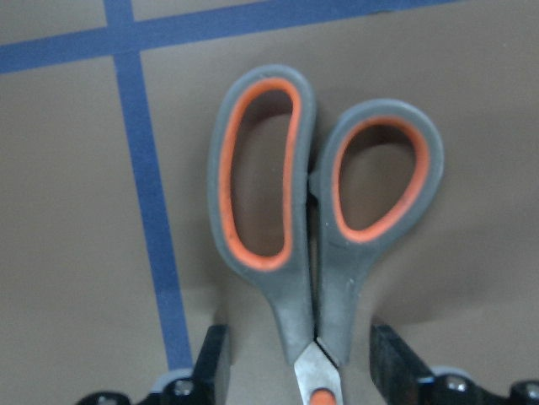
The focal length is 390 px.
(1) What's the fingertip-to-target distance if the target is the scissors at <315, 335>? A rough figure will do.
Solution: 2 cm.
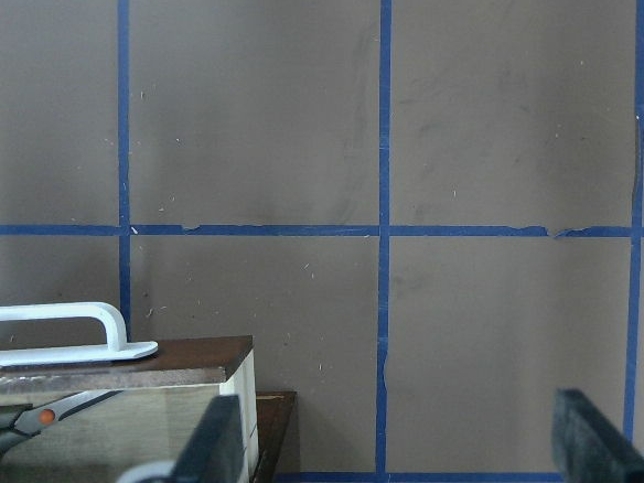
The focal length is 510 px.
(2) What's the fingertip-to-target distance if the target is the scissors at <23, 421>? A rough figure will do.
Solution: 32 cm.
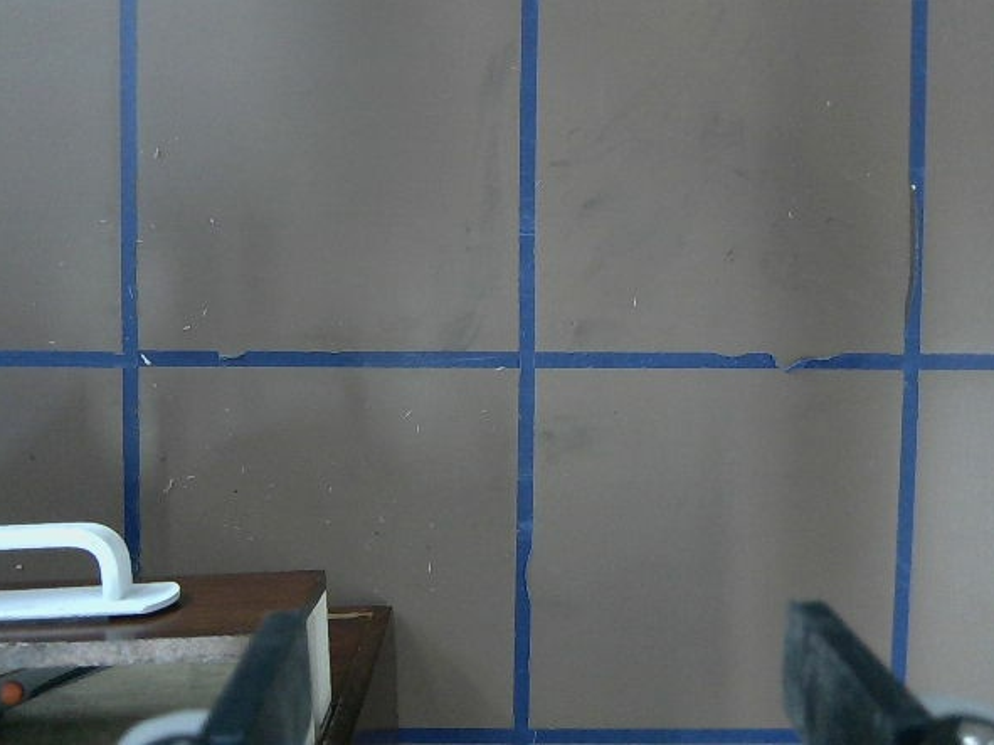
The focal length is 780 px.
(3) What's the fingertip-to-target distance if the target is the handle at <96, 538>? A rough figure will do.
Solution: 28 cm.
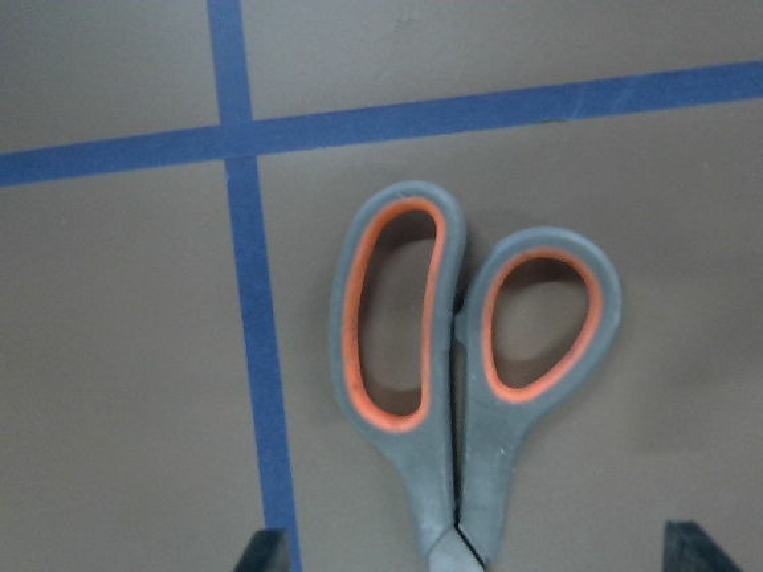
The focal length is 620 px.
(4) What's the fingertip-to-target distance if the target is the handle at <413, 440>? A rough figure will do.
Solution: 3 cm.
